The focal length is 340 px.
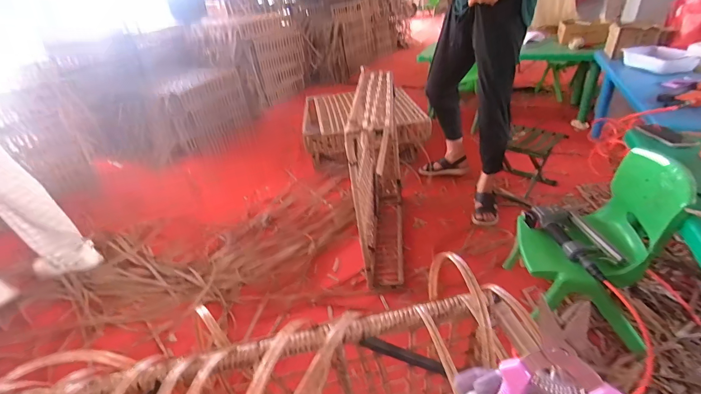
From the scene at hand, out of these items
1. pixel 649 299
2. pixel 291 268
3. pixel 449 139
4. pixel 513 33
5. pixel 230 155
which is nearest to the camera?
pixel 649 299

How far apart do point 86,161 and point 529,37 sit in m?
3.035

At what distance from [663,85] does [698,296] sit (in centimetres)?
78.7

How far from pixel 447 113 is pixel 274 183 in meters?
1.084

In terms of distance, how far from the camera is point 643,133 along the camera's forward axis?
1032 millimetres

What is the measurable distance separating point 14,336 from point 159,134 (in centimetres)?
153.7

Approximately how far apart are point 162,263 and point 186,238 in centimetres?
16.8

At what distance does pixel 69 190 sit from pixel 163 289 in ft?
4.194

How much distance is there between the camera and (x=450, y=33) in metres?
1.415

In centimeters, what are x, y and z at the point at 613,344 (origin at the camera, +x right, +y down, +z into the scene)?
(75.5, 42.2, 98.3)

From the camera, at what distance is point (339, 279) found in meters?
1.429

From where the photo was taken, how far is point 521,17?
119.4 cm

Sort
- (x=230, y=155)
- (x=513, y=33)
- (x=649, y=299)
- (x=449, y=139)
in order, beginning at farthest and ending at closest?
1. (x=230, y=155)
2. (x=449, y=139)
3. (x=513, y=33)
4. (x=649, y=299)

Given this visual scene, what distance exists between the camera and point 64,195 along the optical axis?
6.745ft

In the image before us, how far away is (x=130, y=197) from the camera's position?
6.760 feet

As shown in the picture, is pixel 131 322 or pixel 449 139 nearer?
pixel 131 322

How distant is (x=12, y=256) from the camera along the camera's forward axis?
1829mm

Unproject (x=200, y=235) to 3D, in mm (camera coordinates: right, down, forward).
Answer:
(-726, 185, 1660)

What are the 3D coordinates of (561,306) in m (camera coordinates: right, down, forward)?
(0.704, 0.365, 1.142)

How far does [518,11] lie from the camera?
117.8cm

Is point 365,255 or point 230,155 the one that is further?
point 230,155

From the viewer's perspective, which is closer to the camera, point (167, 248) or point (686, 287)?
point (686, 287)

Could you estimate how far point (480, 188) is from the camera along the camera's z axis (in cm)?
162.7
